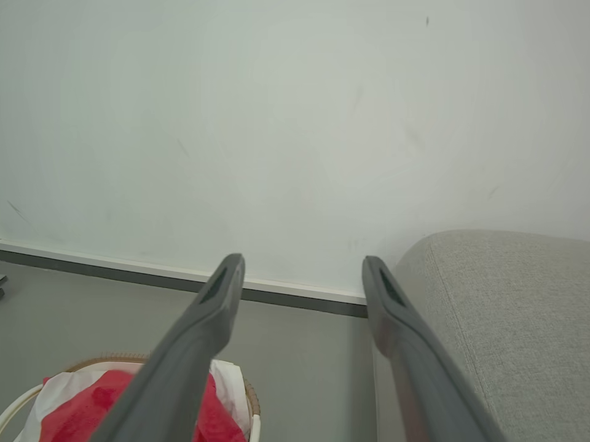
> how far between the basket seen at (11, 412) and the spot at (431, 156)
692 millimetres.
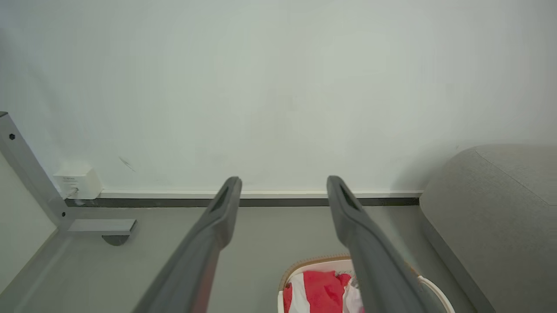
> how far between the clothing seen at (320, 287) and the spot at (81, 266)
613 millimetres.
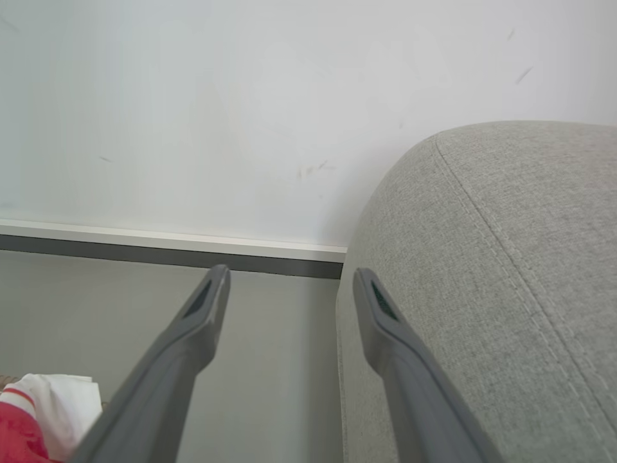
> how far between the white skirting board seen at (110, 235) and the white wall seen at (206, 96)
282 millimetres.
